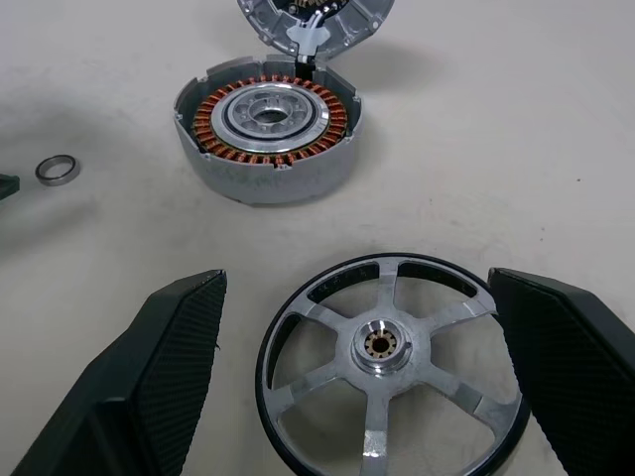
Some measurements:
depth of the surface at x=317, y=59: 218 mm.
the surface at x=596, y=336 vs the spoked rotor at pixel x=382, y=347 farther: The spoked rotor at pixel x=382, y=347.
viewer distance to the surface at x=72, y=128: 226 mm.
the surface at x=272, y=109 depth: 202 mm.
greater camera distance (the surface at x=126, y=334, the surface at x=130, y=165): The surface at x=130, y=165.
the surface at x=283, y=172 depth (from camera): 171 mm.
